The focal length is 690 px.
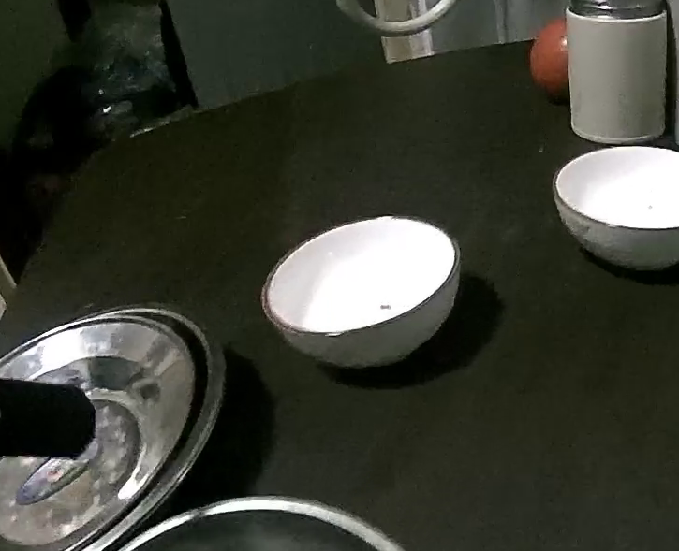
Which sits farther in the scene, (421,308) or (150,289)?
(150,289)

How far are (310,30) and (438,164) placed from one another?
864 mm

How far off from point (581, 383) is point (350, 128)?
1.089 ft

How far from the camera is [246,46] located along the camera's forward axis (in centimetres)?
123.6

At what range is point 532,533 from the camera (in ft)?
0.721

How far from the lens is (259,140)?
573 mm

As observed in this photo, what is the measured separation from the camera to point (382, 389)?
0.298 metres

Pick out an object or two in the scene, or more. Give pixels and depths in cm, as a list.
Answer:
- counter (627, 453): 23.5 cm

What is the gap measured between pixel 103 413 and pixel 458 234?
0.690ft

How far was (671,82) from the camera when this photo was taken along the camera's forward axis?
1.383 ft

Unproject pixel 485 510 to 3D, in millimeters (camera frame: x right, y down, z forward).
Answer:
(51, 84, 233)

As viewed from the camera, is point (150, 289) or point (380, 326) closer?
point (380, 326)

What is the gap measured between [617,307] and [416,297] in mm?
94

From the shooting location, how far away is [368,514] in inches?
9.69

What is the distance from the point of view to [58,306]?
0.447 metres

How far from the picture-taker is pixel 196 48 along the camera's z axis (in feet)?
4.039

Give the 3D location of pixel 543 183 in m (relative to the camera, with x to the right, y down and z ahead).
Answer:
(0.121, -0.058, 0.409)

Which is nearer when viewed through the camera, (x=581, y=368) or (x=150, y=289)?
(x=581, y=368)
